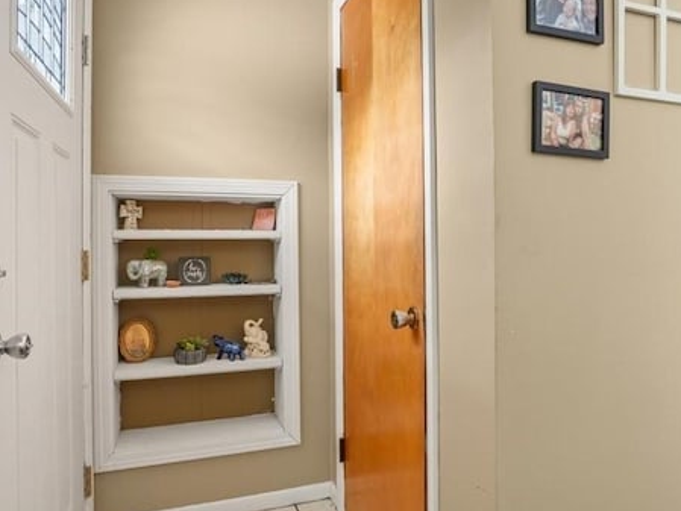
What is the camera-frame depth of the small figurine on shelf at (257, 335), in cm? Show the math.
Edges: (259, 318), (259, 358)
True size parallel to the image plane ~ 17.8 cm
Apparent size = 358 - 318 = 40 px
Focal length ~ 470 px
Distance from the camera = focal length * true size / apparent size = 470 * 17.8 / 40 = 209.2 cm
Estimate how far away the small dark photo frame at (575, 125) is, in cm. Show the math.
Edges: (531, 120), (609, 120)
True size parallel to the image plane ~ 17.1 cm
Apparent size = 609 - 531 = 78 px
Distance from the camera = focal length * true size / apparent size = 470 * 17.1 / 78 = 103.0 cm
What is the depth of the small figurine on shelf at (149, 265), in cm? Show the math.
Edges: (125, 269), (168, 269)
True size parallel to the image plane ~ 18.0 cm
Apparent size = 168 - 125 = 43 px
Distance from the camera = focal length * true size / apparent size = 470 * 18.0 / 43 = 196.7 cm
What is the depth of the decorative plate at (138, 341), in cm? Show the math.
Edges: (136, 319), (136, 363)
True size parallel to the image plane ~ 18.3 cm
Apparent size = 363 - 319 = 44 px
Distance from the camera = focal length * true size / apparent size = 470 * 18.3 / 44 = 195.5 cm
